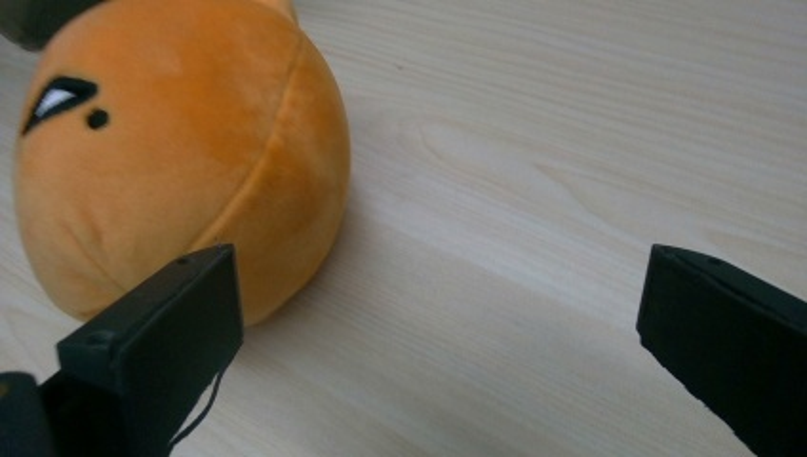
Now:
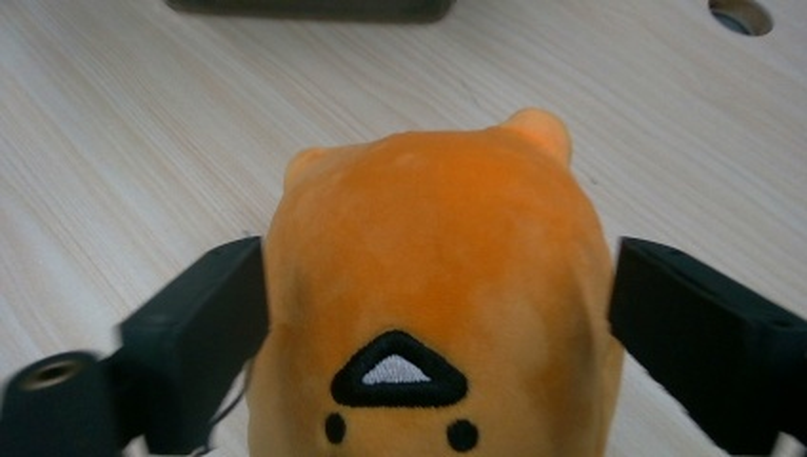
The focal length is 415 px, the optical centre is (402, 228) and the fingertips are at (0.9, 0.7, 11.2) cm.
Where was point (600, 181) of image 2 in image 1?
[405, 66]
